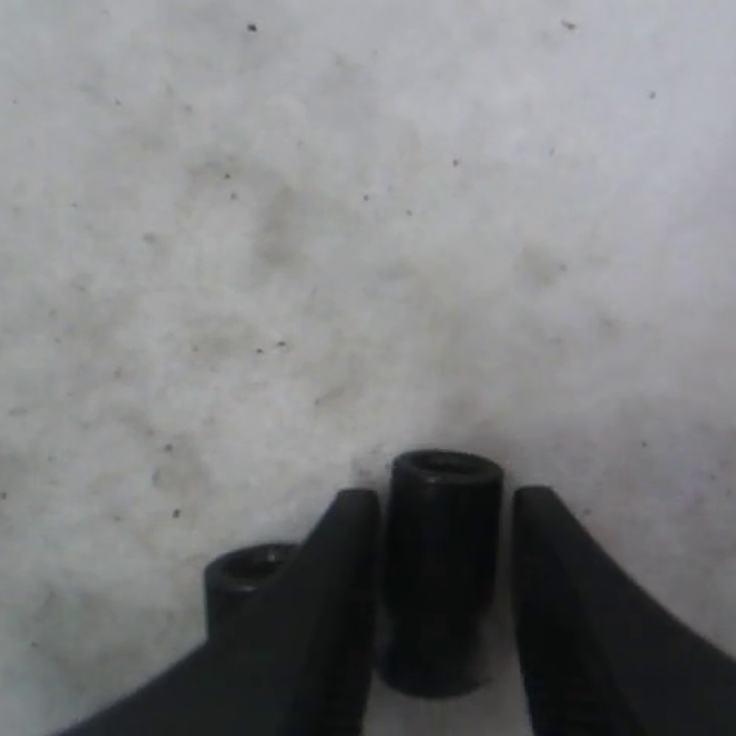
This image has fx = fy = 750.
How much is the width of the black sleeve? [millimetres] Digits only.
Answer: 17
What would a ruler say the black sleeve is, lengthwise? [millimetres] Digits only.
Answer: 36
